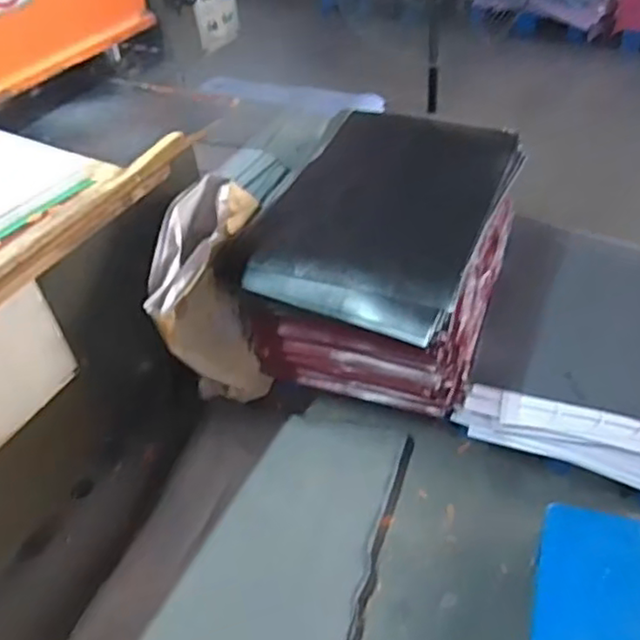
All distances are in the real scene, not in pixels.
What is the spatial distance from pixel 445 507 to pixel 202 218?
104.5cm

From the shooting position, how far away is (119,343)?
190.6 centimetres

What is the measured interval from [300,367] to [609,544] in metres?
0.92

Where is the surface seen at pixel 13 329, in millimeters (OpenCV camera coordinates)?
(-675, 24, 1516)

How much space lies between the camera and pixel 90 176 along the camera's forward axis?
127.5 centimetres

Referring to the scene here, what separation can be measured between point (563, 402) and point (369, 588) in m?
0.70

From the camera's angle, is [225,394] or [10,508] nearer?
[10,508]

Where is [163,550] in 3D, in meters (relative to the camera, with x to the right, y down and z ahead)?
(-0.406, 0.609, 1.737)

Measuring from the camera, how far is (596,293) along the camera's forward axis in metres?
1.85

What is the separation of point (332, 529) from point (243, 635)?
1.059 feet

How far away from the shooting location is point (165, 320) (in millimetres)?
1621

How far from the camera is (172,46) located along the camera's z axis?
1736 mm

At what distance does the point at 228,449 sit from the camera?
2.04 metres

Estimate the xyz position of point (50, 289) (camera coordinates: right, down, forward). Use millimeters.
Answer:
(-676, -75, 1722)

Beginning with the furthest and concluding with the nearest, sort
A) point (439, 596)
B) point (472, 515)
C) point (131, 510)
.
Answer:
point (131, 510), point (472, 515), point (439, 596)

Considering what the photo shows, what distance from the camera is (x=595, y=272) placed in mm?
1894

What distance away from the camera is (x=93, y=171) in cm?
127.4

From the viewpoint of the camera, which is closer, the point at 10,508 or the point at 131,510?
the point at 10,508

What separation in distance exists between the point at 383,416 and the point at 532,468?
47.1 cm

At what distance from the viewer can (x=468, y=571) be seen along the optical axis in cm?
165.6

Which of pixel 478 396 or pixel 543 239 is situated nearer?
pixel 478 396

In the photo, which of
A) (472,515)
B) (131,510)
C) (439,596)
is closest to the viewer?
(439,596)

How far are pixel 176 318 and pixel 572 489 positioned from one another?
1.15 m
